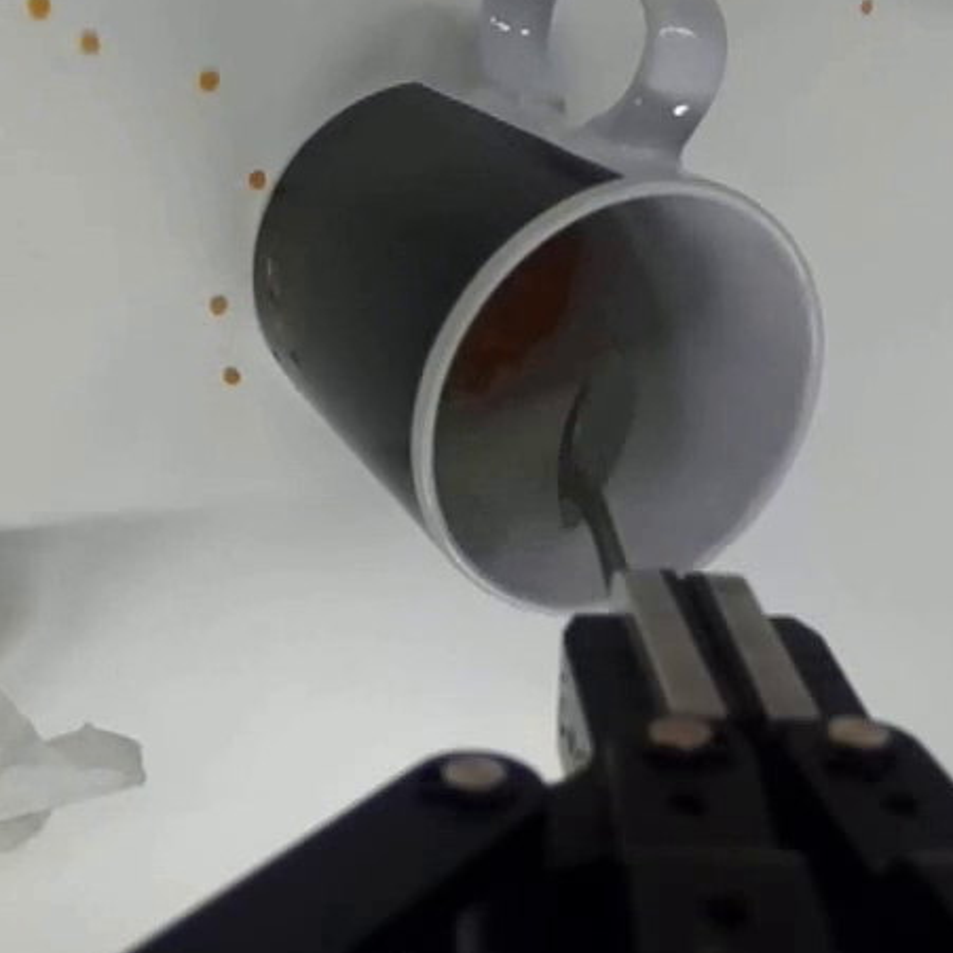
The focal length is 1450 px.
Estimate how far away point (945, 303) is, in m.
0.429
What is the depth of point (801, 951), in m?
0.091
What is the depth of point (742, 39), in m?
0.361
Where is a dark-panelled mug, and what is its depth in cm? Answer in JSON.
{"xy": [501, 258], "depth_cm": 24.4}
